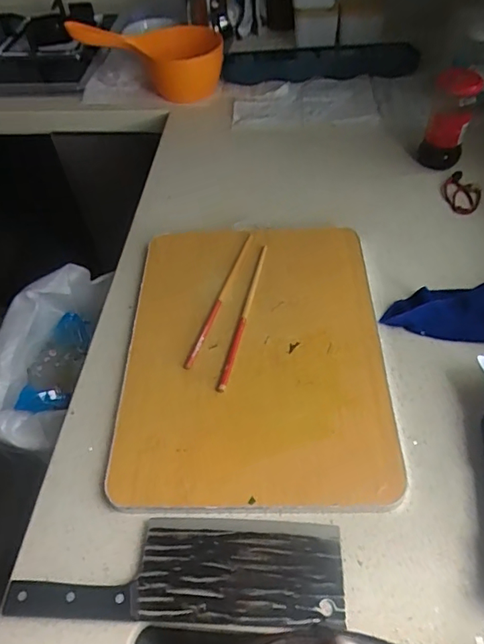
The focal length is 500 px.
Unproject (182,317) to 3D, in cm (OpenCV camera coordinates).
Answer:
(-7.6, -0.6, 63.2)

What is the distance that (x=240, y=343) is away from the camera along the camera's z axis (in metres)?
0.601

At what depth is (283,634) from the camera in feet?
1.392

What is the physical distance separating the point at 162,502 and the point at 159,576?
2.58 inches

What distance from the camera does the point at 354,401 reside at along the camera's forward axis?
55.1 centimetres

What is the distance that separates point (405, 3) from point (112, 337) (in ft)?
3.319

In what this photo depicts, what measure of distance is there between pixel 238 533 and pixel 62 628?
0.172 meters

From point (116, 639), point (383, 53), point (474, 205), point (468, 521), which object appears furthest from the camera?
point (383, 53)

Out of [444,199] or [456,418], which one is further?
[444,199]

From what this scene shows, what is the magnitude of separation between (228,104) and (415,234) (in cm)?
48.6

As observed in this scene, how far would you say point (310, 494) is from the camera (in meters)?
0.488

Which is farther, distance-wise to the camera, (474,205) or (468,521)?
(474,205)

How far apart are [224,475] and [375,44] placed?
3.512ft

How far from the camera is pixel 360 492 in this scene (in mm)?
487

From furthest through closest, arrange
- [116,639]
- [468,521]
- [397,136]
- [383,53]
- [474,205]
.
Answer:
[383,53], [397,136], [474,205], [468,521], [116,639]

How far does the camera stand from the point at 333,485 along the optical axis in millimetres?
492

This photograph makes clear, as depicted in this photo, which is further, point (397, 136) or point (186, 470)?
point (397, 136)

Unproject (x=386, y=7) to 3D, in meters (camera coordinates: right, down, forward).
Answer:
(0.323, -0.705, 1.119)

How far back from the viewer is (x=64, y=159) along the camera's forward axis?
1.183 m

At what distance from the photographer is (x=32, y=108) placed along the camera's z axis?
1029mm

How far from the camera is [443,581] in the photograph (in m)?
0.446

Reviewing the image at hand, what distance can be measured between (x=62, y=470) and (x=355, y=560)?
30.7 cm

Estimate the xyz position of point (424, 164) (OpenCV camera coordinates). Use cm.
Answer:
(30.9, -26.8, 84.9)
